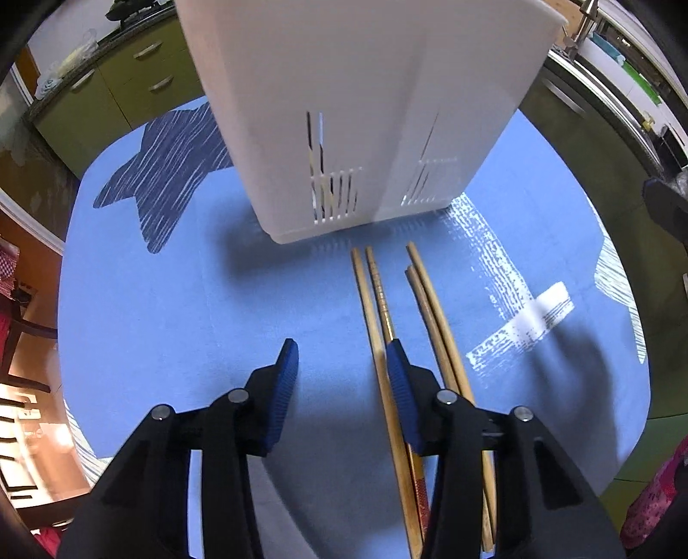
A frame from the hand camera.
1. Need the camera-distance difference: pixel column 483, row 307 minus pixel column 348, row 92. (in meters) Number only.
0.09
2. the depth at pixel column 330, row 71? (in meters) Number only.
0.06
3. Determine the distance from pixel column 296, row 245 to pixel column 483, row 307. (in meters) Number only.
0.13
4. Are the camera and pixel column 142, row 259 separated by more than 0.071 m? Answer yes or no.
yes
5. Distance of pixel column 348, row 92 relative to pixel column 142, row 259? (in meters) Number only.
0.18
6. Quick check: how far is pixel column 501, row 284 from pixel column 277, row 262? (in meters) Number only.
0.15
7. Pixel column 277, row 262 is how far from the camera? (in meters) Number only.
0.16
